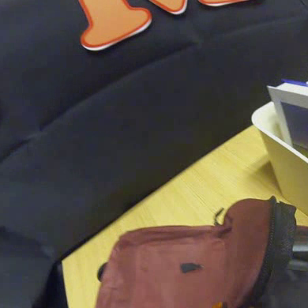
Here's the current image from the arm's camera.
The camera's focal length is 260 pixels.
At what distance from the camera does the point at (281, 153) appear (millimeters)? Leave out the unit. 328
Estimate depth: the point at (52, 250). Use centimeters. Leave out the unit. 56
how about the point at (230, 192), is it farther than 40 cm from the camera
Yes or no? yes
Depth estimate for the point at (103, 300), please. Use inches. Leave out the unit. 13
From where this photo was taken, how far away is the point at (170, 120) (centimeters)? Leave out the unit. 52
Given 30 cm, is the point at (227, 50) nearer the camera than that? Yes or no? no
